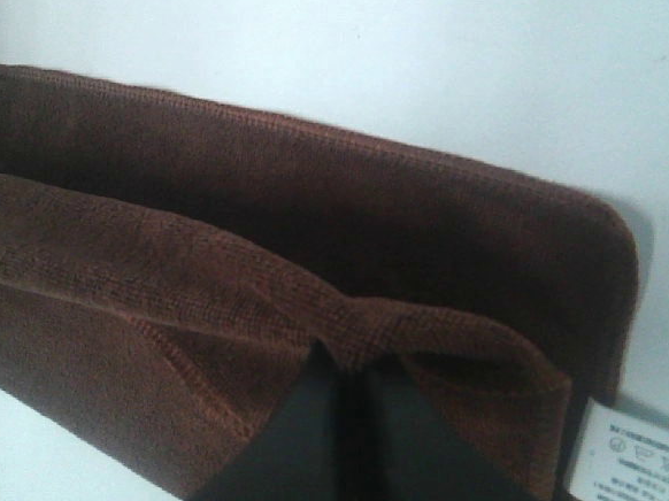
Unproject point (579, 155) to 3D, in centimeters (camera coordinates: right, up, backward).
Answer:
(6.5, 2.5, -15.1)

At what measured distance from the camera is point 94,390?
231 millimetres

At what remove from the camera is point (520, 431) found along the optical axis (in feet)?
0.484

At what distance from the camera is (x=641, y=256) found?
0.478 ft

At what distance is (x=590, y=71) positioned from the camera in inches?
5.86

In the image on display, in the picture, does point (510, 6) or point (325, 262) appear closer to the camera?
point (510, 6)

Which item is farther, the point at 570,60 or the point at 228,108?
the point at 228,108

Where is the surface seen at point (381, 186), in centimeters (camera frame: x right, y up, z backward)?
(1.4, 1.9, -17.2)

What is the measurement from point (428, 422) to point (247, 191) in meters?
0.127

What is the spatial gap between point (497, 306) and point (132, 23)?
6.78 inches

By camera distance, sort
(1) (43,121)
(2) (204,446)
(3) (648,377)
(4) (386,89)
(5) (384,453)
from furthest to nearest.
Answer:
(1) (43,121)
(2) (204,446)
(4) (386,89)
(3) (648,377)
(5) (384,453)

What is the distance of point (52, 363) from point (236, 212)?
0.110 meters

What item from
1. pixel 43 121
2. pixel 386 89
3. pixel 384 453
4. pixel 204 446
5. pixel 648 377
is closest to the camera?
pixel 384 453

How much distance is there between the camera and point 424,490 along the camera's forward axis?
68 mm

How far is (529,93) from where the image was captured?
156 millimetres

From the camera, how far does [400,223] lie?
0.170 meters

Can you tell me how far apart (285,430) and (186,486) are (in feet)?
0.486

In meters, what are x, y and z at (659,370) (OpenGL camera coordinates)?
(0.082, -0.030, -0.146)

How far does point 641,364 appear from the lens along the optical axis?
147mm

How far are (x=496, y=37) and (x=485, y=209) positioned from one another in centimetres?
4.9

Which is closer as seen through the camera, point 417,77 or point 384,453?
point 384,453

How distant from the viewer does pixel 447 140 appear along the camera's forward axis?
0.167 metres

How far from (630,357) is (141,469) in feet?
0.572
